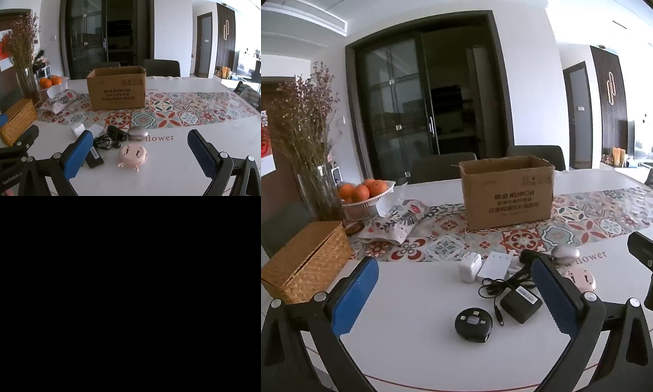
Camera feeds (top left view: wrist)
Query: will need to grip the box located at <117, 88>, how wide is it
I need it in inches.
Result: roughly 8.9 in
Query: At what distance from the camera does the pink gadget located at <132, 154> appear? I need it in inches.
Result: roughly 9.7 in
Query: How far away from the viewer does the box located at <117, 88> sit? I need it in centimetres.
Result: roughly 42.5 cm
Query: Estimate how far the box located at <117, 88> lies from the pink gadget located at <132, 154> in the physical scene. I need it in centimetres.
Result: roughly 25.2 cm
